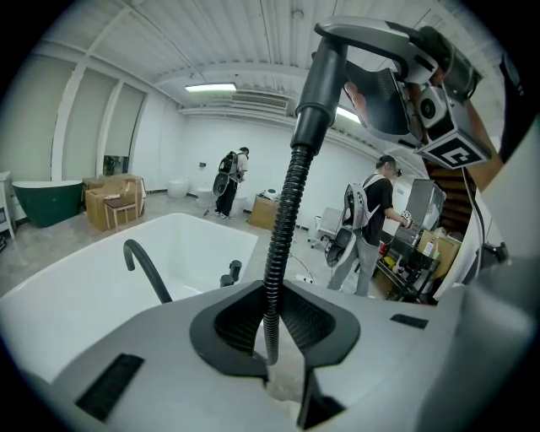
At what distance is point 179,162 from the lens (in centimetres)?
352.1

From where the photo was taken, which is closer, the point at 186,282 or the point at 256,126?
the point at 186,282

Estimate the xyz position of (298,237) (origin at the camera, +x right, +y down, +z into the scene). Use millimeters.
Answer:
(656, 484, 3052)

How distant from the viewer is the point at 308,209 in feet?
12.191

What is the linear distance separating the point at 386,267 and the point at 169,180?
6421 mm

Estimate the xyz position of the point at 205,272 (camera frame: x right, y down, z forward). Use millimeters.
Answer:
(-572, 473, 990)

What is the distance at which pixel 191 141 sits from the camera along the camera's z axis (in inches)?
131.09

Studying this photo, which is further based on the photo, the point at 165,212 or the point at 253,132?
the point at 253,132

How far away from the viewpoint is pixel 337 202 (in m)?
3.566

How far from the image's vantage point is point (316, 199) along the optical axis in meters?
3.611

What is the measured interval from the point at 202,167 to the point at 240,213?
6.401ft

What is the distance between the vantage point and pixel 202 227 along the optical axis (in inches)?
39.18

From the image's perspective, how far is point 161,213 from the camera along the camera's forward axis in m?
2.181

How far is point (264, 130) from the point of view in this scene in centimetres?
319.5

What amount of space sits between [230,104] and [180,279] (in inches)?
148.92

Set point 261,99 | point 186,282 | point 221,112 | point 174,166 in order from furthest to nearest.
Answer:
point 174,166 → point 221,112 → point 261,99 → point 186,282

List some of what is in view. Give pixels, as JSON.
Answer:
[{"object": "ribbed black hose", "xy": [283, 227]}]

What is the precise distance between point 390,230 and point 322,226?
1851 mm
